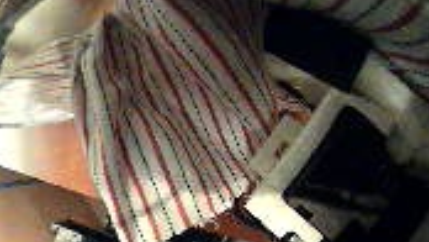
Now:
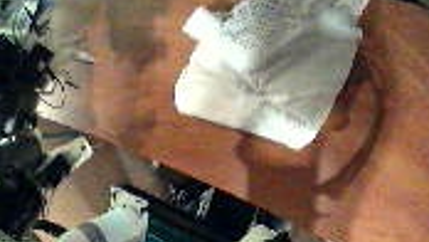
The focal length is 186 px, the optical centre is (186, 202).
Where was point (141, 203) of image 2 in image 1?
[76, 237]
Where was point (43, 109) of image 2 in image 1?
out of view
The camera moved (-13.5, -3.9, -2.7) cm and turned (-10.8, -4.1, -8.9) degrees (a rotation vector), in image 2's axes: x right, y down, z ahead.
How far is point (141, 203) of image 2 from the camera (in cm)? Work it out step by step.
In image 1: (76, 237)
Lens distortion: too large to triangulate
Estimated depth: about 47.6 cm
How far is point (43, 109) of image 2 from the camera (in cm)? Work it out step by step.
In image 1: out of view, so can't triangulate
Estimated depth: about 50.9 cm
